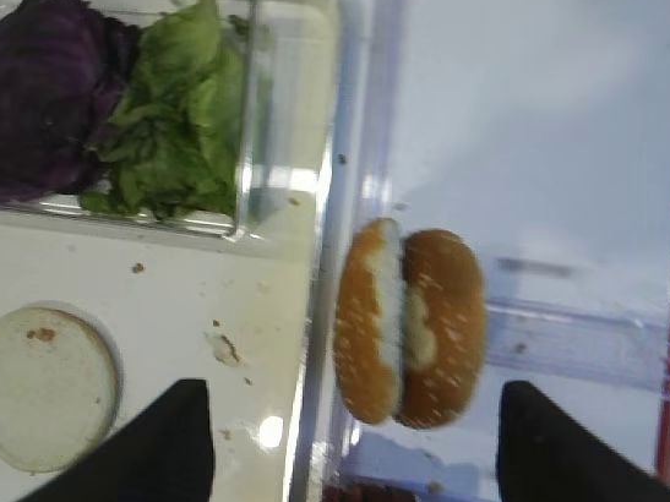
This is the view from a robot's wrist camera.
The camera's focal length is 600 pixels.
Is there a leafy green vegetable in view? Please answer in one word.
Yes

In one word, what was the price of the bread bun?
Unknown

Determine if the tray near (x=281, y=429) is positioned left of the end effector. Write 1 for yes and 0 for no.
1

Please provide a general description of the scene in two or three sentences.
The photo looks down on a food preparation area with a pale surface and clear-walled containers. Leafy green and purple vegetables occupy a container at the upper left, while a bread bun rests near the centre and a pale round item lies at the lower left. Small brown crumbs are scattered about, and two dark gripper fingers are visible near the bottom.

